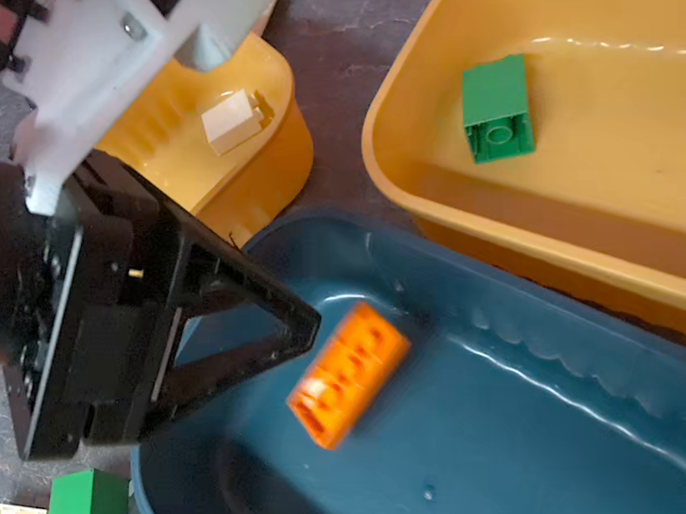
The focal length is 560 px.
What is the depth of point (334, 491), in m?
0.281
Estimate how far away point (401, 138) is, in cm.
30.6
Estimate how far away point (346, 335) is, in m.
0.282
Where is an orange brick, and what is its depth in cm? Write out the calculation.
Location: (362, 354)
Edge pixels: (308, 431), (385, 320)
Span in pixels = sqrt((385 - 308)^2 + (431 - 320)^2) = 135 px
True span ≈ 6.4 cm
Distance from the camera = focal length * true span / span in pixels = 560 * 6.4 / 135 = 26.5 cm
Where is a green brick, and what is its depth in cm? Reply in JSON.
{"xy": [496, 103], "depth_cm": 29.2}
